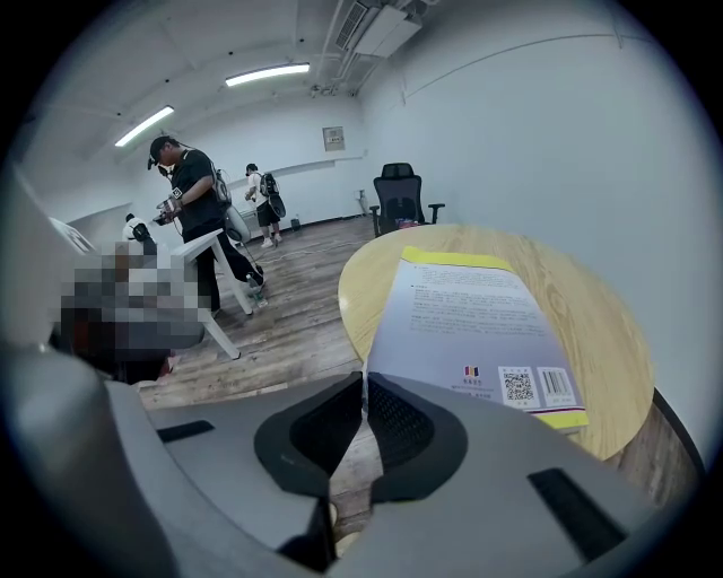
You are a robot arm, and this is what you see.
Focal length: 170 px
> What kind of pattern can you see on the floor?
Wood-plank grain
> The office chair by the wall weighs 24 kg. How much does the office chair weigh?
The office chair weighs 24 kg.
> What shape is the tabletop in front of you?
The tabletop is rounded.
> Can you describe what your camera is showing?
A gripper is in front of a wooden table with a book on it, in a white-walled room with an office chair and several people wearing backpacks.
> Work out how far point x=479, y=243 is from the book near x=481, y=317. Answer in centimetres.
27.6
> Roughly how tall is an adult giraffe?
About 5 metres
